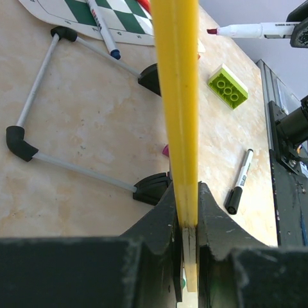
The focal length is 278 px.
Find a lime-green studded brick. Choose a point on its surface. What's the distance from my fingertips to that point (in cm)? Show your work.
Where the fingertips would meet: at (188, 190), depth ≈ 14.9 cm
Lime-green studded brick: at (227, 85), depth ≈ 46.1 cm
Ahead = object depth − fingertip depth = 46.1 − 14.9 = 31.2 cm
Right of the fingertips ≈ 6.4 cm
Down from the fingertips ≈ -13.3 cm
Total distance = √(ahead² + right² + down²) = √(31.2² + 6.4² + (-13.3)²) = 34.5 cm
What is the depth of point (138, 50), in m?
0.362
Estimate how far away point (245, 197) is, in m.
0.359
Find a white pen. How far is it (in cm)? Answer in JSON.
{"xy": [239, 181], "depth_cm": 35.5}
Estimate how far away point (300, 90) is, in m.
0.844
